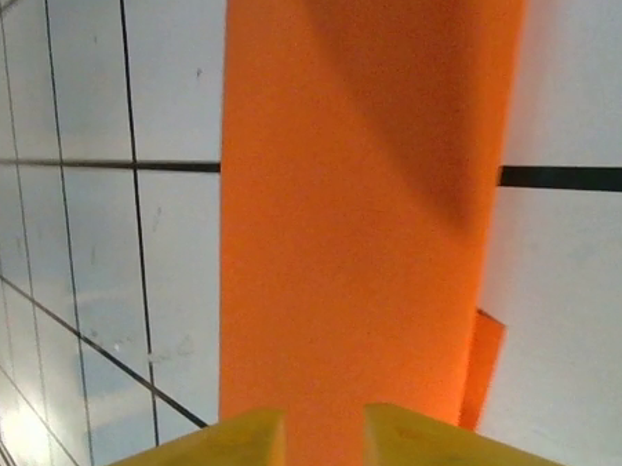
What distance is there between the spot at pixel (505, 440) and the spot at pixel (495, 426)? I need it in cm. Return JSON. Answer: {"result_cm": 0.3}
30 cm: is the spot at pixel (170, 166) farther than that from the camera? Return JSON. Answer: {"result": false}
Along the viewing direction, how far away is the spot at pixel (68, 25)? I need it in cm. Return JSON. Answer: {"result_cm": 26.8}
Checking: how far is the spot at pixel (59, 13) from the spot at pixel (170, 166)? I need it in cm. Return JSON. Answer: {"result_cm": 13.5}
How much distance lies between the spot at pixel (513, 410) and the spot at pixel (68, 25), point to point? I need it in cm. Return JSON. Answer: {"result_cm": 26.5}
